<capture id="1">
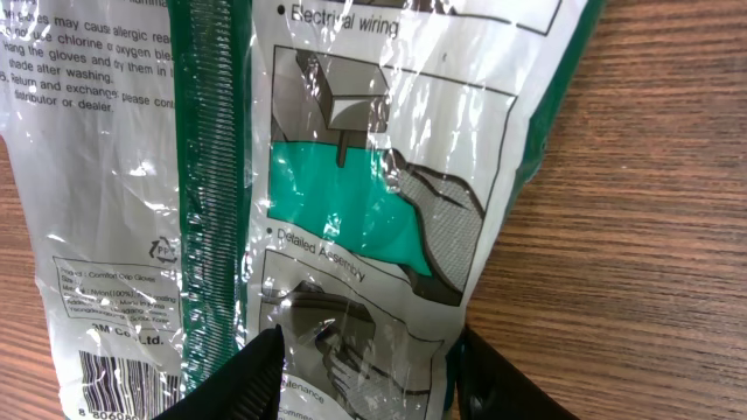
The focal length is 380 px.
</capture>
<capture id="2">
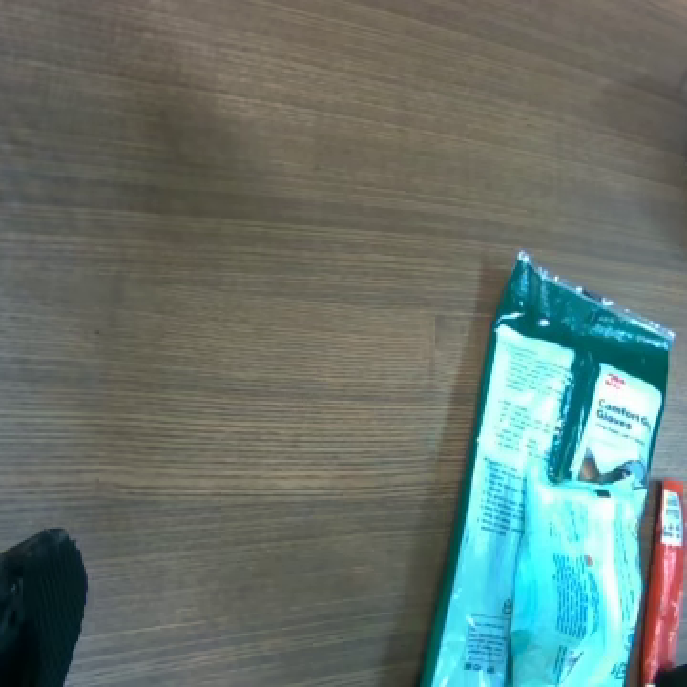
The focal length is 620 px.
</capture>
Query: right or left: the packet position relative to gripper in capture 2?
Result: right
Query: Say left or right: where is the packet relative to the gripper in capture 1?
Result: left
